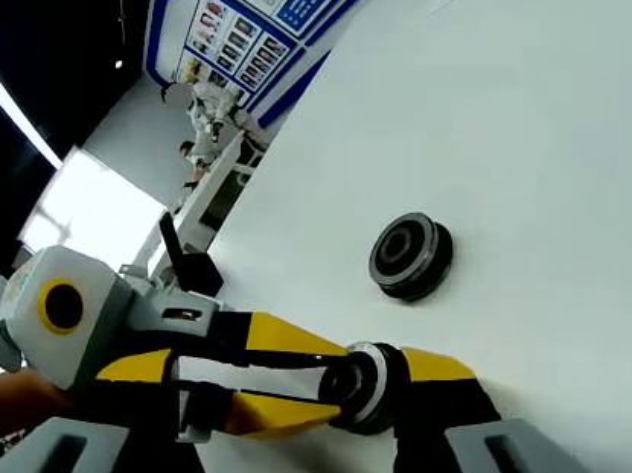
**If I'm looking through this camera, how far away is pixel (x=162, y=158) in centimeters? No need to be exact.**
I'd say 379 cm.

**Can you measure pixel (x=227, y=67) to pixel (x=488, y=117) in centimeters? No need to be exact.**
They're about 352 cm apart.

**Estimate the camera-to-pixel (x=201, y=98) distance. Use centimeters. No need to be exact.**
Around 220 cm.

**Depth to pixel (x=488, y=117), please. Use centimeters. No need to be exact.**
It's roughly 17 cm from the lens.

